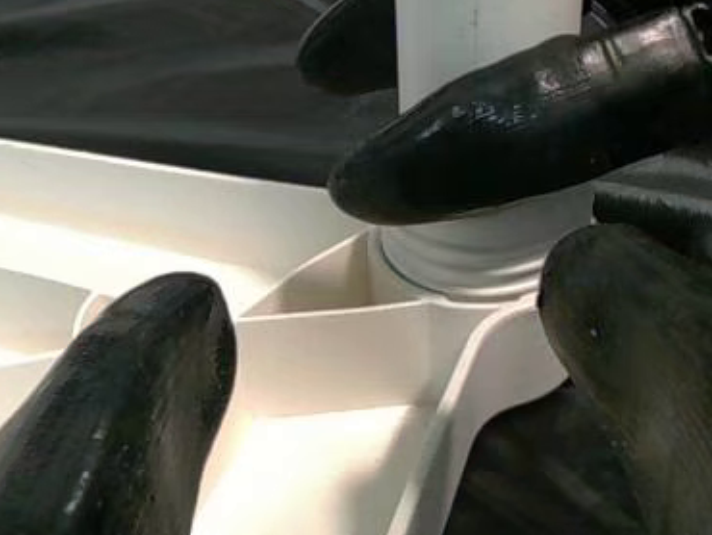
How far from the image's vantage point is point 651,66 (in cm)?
14.0

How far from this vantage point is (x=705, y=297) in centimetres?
7.6

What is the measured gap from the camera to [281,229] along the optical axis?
0.225m

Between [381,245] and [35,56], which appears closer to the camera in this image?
[381,245]

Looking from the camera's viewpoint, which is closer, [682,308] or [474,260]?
[682,308]

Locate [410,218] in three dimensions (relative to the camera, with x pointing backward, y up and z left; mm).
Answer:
(-156, 10, -11)

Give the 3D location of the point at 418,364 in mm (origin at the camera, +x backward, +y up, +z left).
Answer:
(-176, -21, -14)

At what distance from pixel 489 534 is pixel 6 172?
19.4 centimetres

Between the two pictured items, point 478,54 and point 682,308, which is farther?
point 478,54

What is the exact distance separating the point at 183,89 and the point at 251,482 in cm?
22.3

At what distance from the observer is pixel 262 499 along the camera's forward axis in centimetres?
16.5

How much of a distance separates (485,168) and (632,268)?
6.0 cm

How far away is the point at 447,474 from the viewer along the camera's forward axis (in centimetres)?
15.5

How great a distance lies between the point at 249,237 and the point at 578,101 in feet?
0.387

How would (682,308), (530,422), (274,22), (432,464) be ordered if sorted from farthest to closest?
(274,22) → (530,422) → (432,464) → (682,308)

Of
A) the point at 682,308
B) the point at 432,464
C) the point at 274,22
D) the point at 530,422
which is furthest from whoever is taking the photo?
the point at 274,22

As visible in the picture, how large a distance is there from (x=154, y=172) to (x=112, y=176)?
18 millimetres

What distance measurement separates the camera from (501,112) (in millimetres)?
141

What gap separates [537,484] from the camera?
0.564 ft

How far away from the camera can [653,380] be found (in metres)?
0.081

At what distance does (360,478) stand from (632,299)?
0.095 meters

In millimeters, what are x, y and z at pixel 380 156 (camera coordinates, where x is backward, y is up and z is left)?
(-151, 22, -4)

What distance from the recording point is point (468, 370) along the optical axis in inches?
6.24
